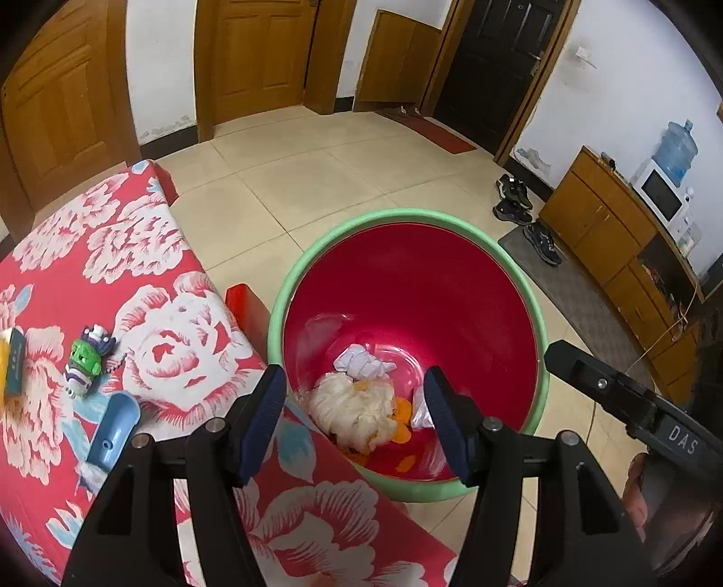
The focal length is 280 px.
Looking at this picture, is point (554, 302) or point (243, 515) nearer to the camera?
point (243, 515)

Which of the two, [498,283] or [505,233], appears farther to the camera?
[505,233]

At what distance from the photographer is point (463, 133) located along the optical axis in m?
2.02

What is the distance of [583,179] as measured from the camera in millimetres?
987

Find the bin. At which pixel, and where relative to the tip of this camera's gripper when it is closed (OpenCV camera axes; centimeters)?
[316, 252], offset (-3.5, -7.4, 10.1)

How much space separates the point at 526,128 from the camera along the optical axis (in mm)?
1486

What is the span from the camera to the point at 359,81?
157.9cm

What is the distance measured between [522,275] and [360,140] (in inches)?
62.13

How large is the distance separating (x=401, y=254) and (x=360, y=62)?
199.6cm

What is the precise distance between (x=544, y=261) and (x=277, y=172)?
137.8cm

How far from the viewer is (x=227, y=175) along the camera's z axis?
1.09 meters

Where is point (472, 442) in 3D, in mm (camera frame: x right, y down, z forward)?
(33, 42, 68)

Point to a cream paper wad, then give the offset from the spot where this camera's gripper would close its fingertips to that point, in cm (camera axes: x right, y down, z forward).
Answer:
(350, 408), offset (-1.0, 11.2, 22.1)

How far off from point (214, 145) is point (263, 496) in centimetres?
167.7

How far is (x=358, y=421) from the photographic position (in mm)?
330

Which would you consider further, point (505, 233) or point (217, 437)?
point (505, 233)

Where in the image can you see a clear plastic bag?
[326, 327]

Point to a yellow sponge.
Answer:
(3, 369)

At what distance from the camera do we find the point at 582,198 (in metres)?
1.04

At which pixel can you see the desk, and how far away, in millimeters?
(135, 280), 147 millimeters

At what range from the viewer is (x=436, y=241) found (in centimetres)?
27.3

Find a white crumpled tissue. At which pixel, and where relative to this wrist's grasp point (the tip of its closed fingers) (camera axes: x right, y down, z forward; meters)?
(361, 363), offset (0.006, 0.061, 0.272)

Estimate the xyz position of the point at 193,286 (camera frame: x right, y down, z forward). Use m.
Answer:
(-0.104, -0.008, 0.154)
